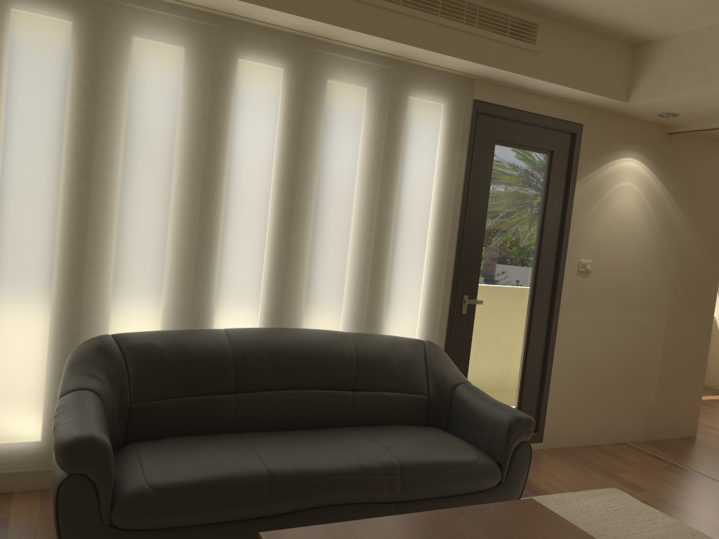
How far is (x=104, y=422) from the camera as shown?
2586 millimetres

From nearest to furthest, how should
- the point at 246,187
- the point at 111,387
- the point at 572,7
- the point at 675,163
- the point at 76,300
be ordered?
the point at 111,387, the point at 76,300, the point at 246,187, the point at 572,7, the point at 675,163

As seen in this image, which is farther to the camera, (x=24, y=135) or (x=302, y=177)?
(x=302, y=177)

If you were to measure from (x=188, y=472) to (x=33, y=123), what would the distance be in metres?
1.85

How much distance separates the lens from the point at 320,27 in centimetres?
341

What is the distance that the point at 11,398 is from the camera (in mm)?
3121

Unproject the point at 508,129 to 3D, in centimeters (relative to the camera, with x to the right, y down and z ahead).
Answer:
(103, -98, 433)

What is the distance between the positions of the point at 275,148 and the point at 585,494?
114 inches

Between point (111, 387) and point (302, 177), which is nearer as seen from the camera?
point (111, 387)

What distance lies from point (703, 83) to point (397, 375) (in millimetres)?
2615

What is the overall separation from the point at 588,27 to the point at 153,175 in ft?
9.62

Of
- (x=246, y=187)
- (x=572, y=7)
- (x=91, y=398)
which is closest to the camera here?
(x=91, y=398)

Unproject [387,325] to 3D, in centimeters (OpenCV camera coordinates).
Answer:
(18, 36, 403)

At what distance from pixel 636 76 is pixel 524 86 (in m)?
0.81

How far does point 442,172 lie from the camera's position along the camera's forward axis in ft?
13.4

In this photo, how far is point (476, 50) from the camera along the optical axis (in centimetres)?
377

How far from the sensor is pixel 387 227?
3956mm

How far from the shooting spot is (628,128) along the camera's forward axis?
4.80 meters

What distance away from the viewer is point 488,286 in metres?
4.45

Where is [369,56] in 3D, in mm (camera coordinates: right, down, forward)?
(62, -1292, 3776)

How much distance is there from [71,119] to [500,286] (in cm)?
296

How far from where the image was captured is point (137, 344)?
3.07 meters
